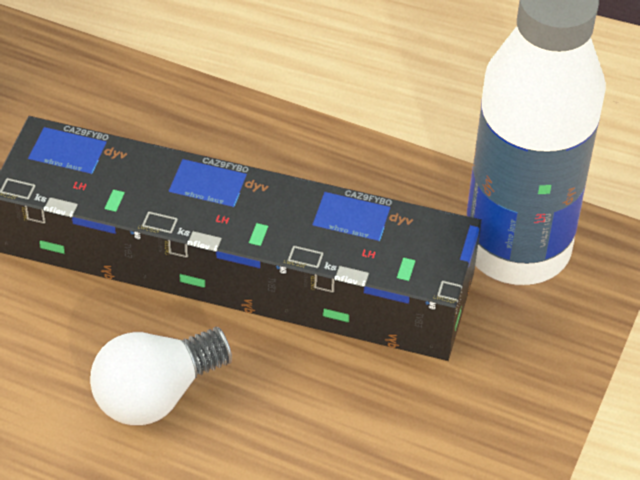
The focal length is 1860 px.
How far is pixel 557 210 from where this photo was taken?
77.6 cm

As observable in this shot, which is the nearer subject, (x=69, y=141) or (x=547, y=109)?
(x=547, y=109)

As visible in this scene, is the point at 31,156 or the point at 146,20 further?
the point at 146,20

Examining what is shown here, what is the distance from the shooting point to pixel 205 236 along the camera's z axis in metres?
0.78

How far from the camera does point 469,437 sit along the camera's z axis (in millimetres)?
763

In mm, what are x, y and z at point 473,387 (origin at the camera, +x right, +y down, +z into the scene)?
(64, 62, 779)

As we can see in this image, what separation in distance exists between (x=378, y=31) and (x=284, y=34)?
4.6 cm

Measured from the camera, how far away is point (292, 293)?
0.78 meters

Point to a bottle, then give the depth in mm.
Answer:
[536,141], 740 mm

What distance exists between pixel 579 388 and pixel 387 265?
0.10m

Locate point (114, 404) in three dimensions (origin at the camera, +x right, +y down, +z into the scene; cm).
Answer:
(-8.2, 6.5, 74.0)

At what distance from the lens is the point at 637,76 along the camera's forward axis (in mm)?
893

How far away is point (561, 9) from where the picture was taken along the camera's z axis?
2.324ft

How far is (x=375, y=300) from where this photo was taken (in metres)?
0.77

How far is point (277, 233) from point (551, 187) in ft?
0.38

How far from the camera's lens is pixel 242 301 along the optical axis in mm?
794

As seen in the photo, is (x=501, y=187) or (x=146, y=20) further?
(x=146, y=20)

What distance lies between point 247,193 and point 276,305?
49 millimetres
